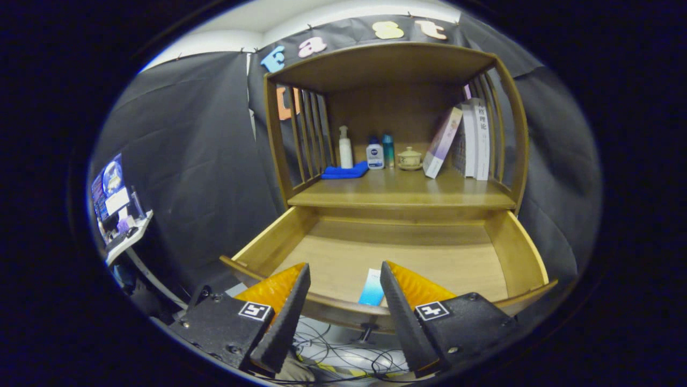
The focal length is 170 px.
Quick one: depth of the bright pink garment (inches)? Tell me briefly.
This photo doesn't show any bright pink garment.
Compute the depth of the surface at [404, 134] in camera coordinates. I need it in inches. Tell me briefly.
22.4 inches, roughly.
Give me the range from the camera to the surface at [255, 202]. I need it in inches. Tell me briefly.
The surface at [255, 202] sits about 43.9 inches away.
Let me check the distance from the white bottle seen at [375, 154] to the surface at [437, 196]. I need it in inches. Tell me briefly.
That's roughly 13.0 inches.
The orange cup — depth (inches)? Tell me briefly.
The camera can't see the orange cup from here.
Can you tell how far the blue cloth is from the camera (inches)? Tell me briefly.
Looks like 21.9 inches.
